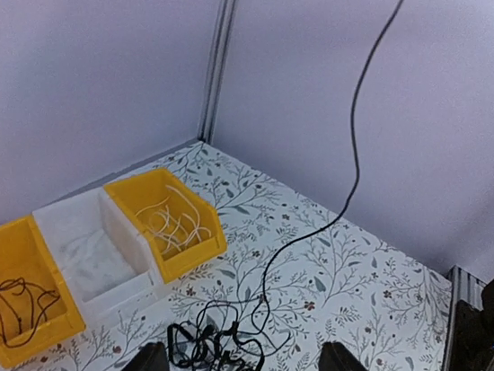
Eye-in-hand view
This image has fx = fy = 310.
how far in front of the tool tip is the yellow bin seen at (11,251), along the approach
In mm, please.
224
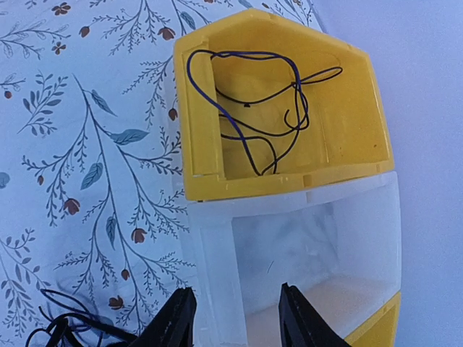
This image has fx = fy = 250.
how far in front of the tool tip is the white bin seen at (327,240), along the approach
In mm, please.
129
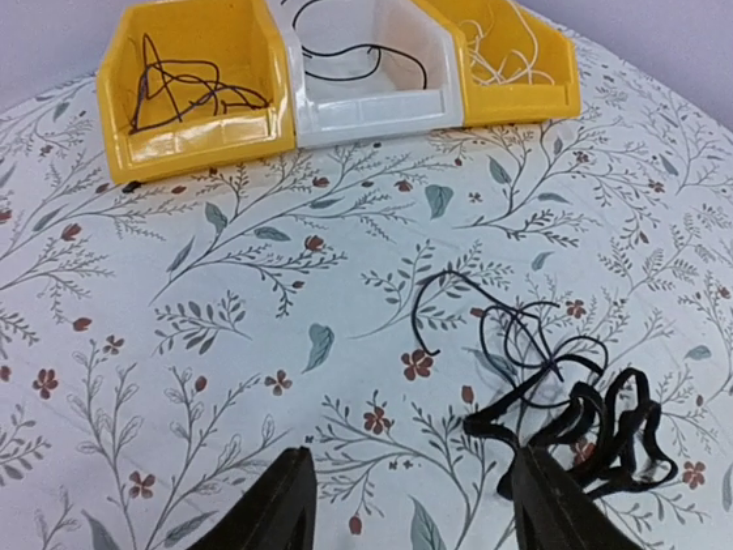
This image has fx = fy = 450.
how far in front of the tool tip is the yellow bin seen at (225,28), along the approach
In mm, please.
317
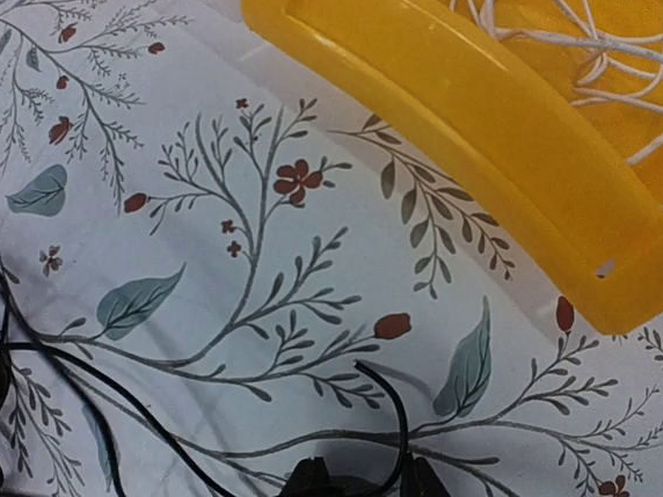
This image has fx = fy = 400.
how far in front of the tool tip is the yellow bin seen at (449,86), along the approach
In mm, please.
16
